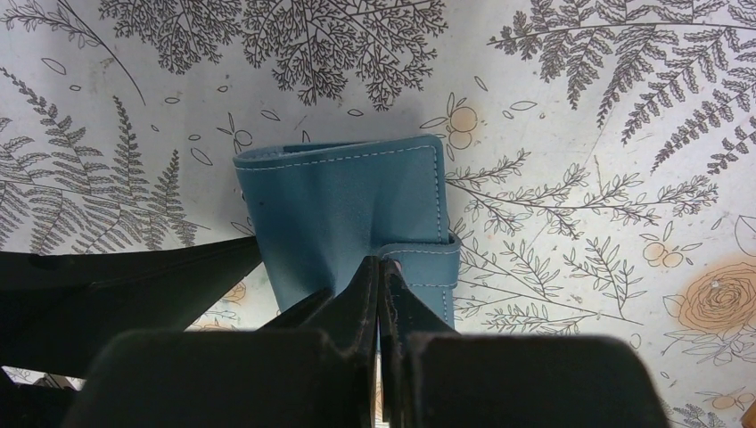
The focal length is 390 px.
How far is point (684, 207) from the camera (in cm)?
15.7
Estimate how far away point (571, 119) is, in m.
0.143
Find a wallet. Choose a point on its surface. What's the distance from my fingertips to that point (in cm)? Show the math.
Where the fingertips would meet: at (379, 266), depth ≈ 14.9 cm
Wallet: at (345, 200), depth ≈ 14.5 cm
Ahead = object depth - fingertip depth = 14.5 - 14.9 = -0.4 cm
Right of the fingertips ≈ -1.3 cm
Down from the fingertips ≈ -2.5 cm
Total distance = √(ahead² + right² + down²) = √((-0.4)² + (-1.3)² + (-2.5)²) = 2.8 cm
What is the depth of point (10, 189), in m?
0.169
